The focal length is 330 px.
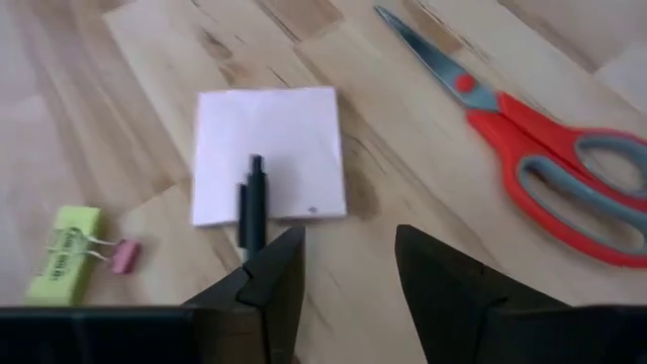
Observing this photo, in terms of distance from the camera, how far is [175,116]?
18.8cm

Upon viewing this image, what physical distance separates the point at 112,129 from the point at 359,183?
0.144 meters

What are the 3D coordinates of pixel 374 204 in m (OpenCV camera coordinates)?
(0.025, 0.010, 0.165)

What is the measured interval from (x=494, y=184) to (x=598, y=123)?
0.239 ft

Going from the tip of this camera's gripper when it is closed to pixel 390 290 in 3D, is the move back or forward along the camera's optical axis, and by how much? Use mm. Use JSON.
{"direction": "forward", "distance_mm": 40}

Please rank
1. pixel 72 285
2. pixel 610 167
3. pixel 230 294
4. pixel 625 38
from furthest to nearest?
1. pixel 625 38
2. pixel 610 167
3. pixel 72 285
4. pixel 230 294

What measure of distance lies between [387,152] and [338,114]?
0.035m

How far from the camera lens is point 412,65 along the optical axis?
0.197 metres

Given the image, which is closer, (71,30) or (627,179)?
(627,179)

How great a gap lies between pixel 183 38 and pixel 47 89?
8.7 cm

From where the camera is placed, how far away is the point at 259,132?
176mm

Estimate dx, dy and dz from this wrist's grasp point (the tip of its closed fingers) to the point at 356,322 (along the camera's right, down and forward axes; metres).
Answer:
(0.004, 0.042, 0.036)

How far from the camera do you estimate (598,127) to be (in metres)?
0.177

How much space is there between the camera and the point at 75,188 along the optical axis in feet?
0.568

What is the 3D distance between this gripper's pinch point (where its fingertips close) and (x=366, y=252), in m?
0.050

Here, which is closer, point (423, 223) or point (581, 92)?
point (423, 223)

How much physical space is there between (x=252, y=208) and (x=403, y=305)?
8.1cm

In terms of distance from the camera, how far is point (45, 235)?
16.4cm

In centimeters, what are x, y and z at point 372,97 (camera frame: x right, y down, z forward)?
(2.7, -5.0, 18.9)

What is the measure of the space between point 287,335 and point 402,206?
0.334 feet

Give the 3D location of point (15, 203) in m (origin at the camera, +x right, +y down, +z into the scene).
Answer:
(-0.163, 0.010, 0.171)

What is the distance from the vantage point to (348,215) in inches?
6.44

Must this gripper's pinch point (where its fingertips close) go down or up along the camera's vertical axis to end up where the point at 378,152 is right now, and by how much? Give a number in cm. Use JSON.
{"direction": "up", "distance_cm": 3.6}

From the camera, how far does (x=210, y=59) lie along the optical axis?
20.3 cm

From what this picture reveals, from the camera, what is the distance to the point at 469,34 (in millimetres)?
204

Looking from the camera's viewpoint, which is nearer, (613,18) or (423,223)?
(423,223)

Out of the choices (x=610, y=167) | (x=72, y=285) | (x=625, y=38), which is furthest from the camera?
(x=625, y=38)
